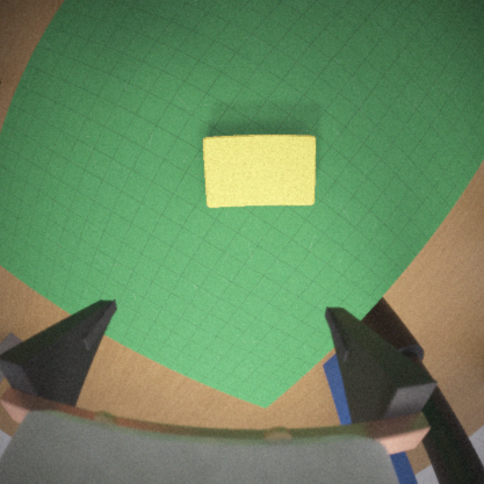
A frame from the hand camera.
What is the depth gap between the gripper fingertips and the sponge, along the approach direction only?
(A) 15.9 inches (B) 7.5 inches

B

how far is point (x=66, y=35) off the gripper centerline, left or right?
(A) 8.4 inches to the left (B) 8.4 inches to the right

A

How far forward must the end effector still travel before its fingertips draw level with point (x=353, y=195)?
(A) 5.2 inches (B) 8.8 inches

B

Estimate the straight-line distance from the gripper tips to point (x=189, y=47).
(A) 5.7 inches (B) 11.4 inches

B

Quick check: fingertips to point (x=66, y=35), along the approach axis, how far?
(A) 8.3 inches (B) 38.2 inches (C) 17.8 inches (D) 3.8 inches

A

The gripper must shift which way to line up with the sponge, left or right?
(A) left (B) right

B

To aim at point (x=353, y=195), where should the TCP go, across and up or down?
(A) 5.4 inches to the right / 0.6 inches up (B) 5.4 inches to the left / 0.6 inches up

A

